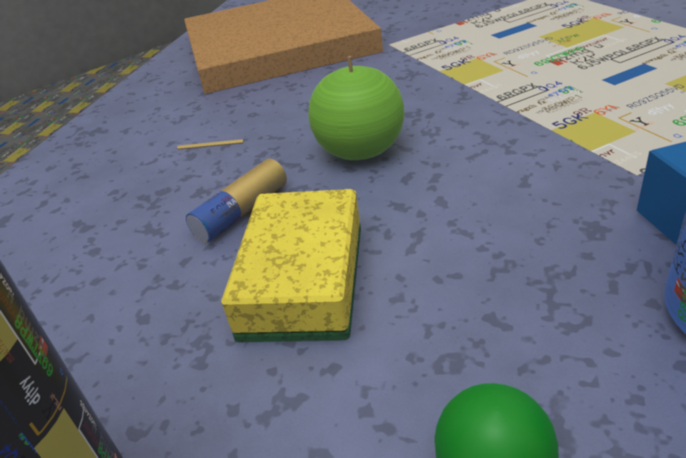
### How far off is the box located at (278, 40) from the battery located at (235, 200)? Use inches. Number only.
10.0

### Which object, the box located at (278, 40) or the sponge located at (296, 268), has more distance to the camera?
box

### distance from camera to the battery located at (235, 200)? Use inches. Number only.
14.5

### Is the spot at pixel (182, 355) nearer the camera than the spot at pixel (254, 176) is?
Yes.

### Find the distance between the spot at pixel (61, 32) and the camera. Use inches. Number only.
109.5

